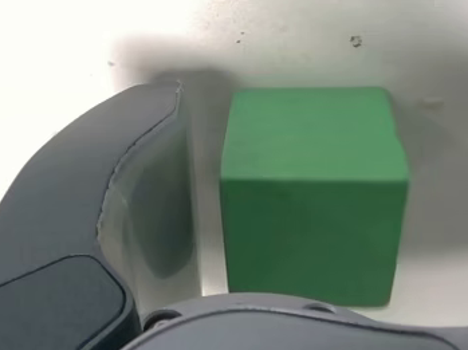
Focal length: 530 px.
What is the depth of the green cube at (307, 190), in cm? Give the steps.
Real size ≈ 3.7 cm
Opposite edges: (221, 180), (405, 202)
Size in pixels = √((405 - 221)² + (202 - 180)²) = 185 px
Depth = focal length × real size / size in pixels = 530 × 3.7 / 185 = 10.6 cm
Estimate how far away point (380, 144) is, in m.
0.112
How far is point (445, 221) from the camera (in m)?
0.156
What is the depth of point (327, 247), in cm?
11.1
